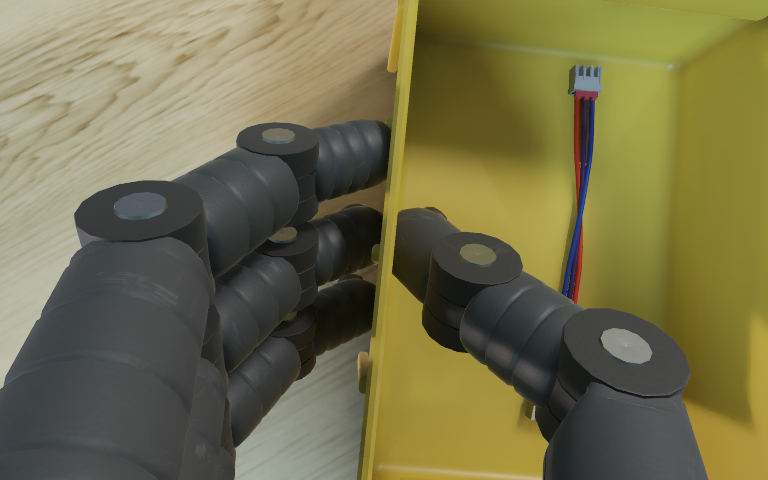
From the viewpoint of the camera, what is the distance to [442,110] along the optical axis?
0.551 feet

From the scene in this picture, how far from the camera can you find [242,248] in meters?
0.088

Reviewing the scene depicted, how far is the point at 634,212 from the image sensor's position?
0.556ft

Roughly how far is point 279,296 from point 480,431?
0.293 feet

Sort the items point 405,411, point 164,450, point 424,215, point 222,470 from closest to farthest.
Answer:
point 164,450, point 222,470, point 424,215, point 405,411

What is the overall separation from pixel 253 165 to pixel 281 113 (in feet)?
0.282

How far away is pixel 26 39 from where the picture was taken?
0.171m

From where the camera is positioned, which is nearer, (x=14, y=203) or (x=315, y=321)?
(x=315, y=321)

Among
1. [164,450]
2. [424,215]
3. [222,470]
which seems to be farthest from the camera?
[424,215]

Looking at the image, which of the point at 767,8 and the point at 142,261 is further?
the point at 767,8

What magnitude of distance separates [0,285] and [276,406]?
0.311ft

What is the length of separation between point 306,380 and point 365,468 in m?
0.066

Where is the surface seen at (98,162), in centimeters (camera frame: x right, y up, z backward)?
(-9.2, 2.5, -16.9)

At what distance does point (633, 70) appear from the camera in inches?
6.80

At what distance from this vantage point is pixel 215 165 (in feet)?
0.294

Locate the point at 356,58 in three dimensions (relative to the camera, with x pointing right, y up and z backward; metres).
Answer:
(-0.009, 0.060, -0.175)

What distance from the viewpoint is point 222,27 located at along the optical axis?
6.84 inches

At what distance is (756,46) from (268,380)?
15.2cm

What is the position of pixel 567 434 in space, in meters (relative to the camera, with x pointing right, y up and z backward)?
(0.028, -0.030, -0.080)

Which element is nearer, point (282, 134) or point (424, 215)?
point (282, 134)

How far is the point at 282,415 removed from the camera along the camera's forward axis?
166 mm

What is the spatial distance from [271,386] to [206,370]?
3.3 centimetres

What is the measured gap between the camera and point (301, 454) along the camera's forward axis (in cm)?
16.5
